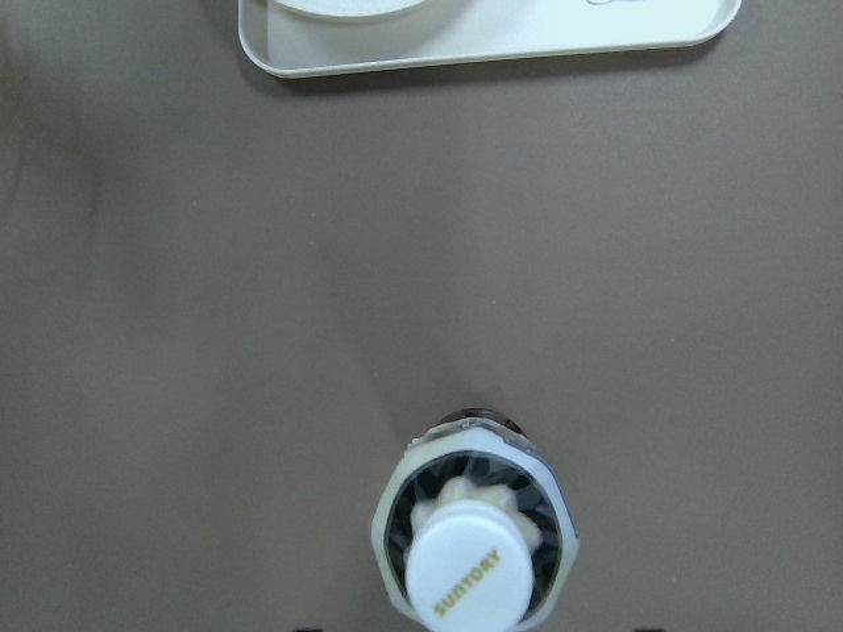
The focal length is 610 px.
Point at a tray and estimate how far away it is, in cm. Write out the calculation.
Pixel: (291, 45)
Edge pixels: (240, 38), (709, 38)
Apparent size = 709 - 240 = 469 px
True size: about 28.3 cm
Depth = focal length * true size / apparent size = 610 * 28.3 / 469 = 36.8 cm
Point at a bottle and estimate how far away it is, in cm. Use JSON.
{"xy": [495, 520], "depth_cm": 19.1}
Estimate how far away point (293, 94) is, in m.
0.385
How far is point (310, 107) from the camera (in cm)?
38.3
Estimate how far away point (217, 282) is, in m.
0.375
